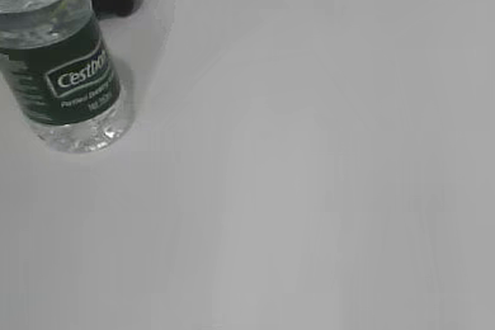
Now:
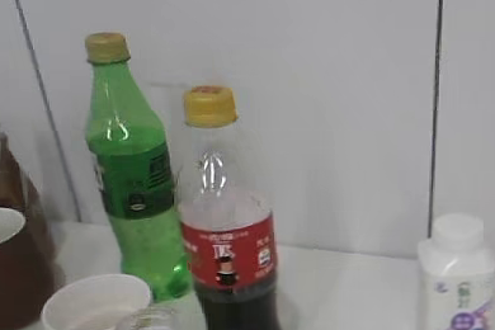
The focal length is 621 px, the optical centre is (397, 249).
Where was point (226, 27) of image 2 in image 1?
out of view
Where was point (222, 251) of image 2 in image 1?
out of view
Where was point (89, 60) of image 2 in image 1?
out of view
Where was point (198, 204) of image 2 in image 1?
out of view
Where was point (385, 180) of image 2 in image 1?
out of view
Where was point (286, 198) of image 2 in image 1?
out of view
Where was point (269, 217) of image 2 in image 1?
out of view
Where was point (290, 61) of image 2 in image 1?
out of view
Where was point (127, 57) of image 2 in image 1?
out of view
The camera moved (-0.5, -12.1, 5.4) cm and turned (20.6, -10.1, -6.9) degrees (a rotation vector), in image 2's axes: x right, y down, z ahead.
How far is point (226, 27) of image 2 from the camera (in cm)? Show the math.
In image 1: out of view, so can't triangulate
Estimated depth ≈ 52.6 cm
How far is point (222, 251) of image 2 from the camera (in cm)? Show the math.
In image 1: out of view, so can't triangulate
Estimated depth ≈ 38.4 cm
